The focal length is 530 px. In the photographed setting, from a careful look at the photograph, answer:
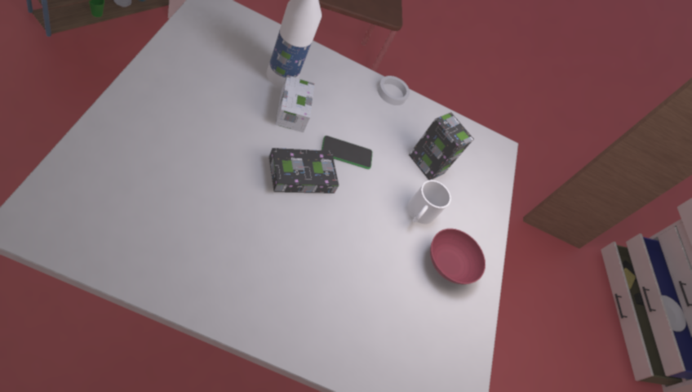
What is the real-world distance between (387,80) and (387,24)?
96.1cm

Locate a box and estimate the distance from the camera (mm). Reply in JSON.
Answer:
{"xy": [441, 146], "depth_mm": 1397}

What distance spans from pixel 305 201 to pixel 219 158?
0.230 meters

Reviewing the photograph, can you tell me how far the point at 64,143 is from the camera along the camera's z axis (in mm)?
1166

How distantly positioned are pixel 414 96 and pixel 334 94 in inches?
10.66

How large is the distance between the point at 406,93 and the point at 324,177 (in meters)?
0.462

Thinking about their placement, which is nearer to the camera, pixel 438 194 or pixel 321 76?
pixel 438 194

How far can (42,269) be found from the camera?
1.024 m

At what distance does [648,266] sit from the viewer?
2.563 metres

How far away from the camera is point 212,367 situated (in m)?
1.847

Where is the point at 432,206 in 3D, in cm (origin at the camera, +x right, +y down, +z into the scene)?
(21.4, 2.5, 132.5)

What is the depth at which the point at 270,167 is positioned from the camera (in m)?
1.317

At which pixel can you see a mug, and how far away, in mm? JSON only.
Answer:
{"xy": [423, 207], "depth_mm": 1326}

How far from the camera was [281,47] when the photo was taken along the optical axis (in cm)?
137.6

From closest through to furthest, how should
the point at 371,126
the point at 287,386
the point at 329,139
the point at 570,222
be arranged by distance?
the point at 329,139 < the point at 371,126 < the point at 287,386 < the point at 570,222

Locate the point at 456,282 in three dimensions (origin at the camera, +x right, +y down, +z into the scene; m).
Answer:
(0.264, 0.208, 1.274)

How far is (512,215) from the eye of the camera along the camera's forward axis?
274.0cm

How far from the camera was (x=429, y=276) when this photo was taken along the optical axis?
4.297 ft

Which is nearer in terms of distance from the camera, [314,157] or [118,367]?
[314,157]

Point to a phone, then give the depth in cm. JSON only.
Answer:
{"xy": [348, 152], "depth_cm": 142.4}
